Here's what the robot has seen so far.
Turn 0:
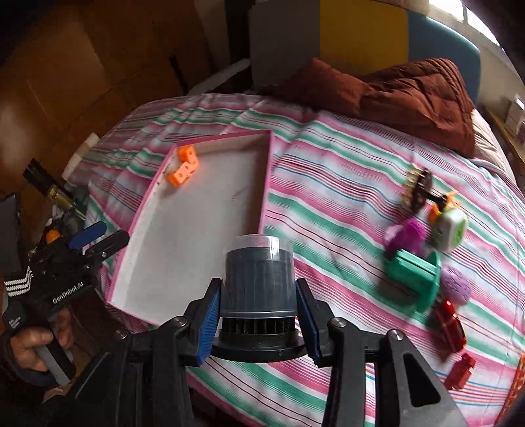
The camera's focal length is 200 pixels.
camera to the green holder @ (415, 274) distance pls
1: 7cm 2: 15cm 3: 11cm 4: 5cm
2
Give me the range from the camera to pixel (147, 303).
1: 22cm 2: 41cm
1
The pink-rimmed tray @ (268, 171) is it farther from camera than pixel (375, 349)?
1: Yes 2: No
1
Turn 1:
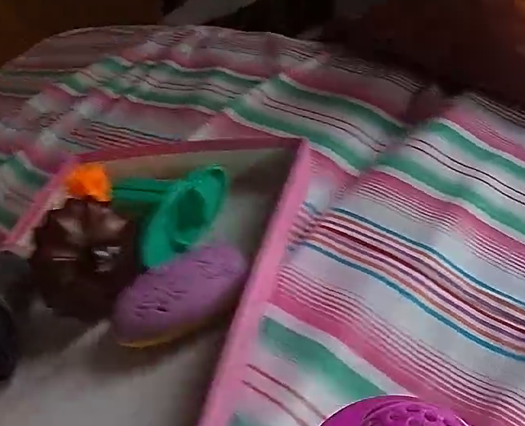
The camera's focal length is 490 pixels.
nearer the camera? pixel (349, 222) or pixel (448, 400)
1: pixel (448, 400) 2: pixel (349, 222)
1
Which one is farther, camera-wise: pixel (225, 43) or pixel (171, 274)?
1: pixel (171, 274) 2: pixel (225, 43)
2
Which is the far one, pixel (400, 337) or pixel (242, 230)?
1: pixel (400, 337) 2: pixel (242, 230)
2
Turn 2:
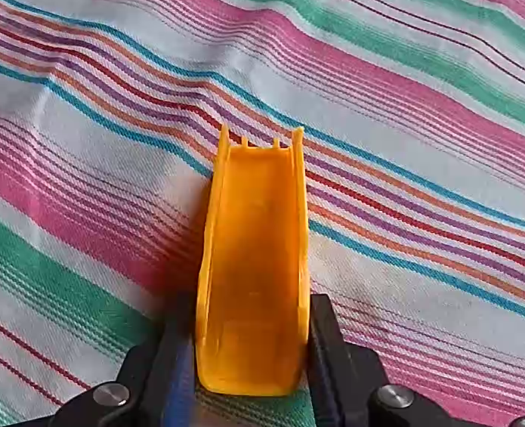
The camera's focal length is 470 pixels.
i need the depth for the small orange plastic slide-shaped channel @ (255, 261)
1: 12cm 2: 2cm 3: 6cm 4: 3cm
1
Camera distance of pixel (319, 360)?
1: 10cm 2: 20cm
1
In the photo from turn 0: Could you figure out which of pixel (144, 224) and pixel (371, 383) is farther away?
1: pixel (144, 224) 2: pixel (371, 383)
1
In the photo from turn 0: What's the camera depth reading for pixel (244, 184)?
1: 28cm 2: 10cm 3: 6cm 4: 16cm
1
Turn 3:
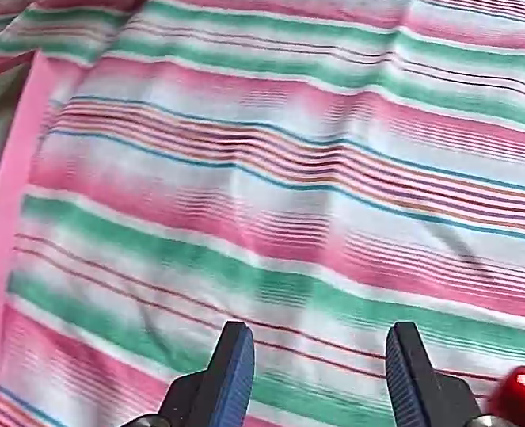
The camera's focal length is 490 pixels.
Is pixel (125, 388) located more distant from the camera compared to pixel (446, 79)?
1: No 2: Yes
1
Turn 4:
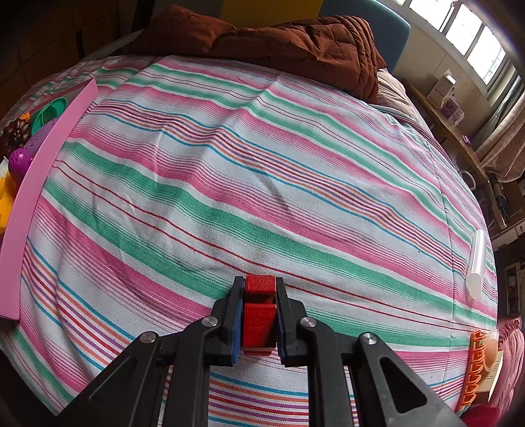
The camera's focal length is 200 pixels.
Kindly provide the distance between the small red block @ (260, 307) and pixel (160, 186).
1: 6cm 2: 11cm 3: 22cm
2
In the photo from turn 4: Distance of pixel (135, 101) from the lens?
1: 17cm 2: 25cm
1
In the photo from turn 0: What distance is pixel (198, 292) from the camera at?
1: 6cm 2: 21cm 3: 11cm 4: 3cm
2
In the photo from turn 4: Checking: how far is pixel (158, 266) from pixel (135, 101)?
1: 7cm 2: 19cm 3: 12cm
2
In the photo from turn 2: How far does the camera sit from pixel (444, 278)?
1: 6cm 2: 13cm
2
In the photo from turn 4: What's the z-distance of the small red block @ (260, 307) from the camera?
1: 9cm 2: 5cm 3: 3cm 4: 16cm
1
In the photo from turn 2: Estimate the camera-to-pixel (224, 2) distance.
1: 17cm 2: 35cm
1
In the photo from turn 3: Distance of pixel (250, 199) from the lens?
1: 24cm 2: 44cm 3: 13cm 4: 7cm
1
